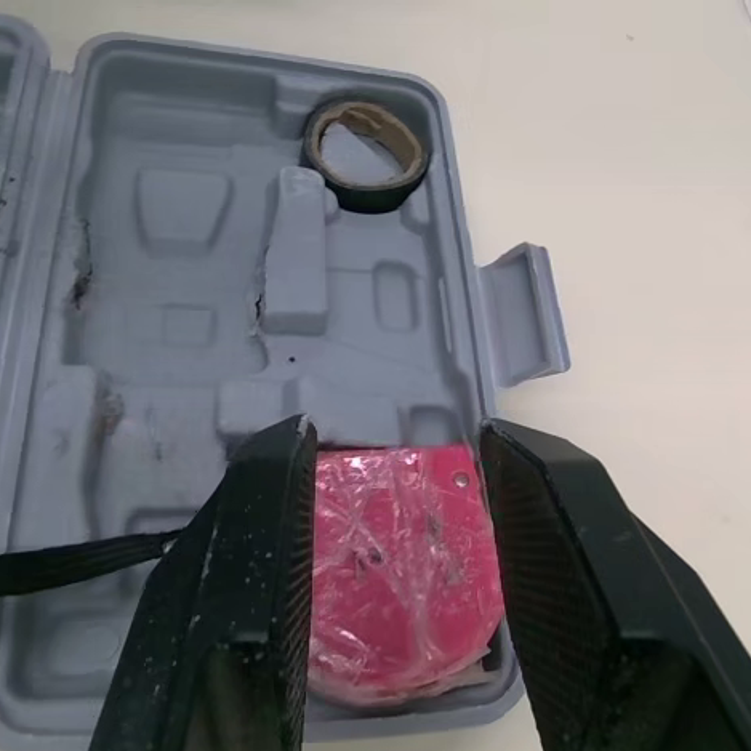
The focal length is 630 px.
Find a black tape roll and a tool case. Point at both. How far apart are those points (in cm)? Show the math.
Black tape roll: pixel (362, 119), depth ≈ 21.2 cm
Tool case: pixel (68, 329), depth ≈ 16.0 cm
Offset in the image plane ≈ 10.8 cm
Depth offset = 21.2 - 16.0 = 5.2 cm
Straight-line distance = √(offset in the image plane² + depth offset²) = √(10.8² + 5.2²) = 12.0 cm
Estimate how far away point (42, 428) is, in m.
0.147
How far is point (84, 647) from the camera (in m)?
0.141
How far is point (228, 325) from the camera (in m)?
0.181
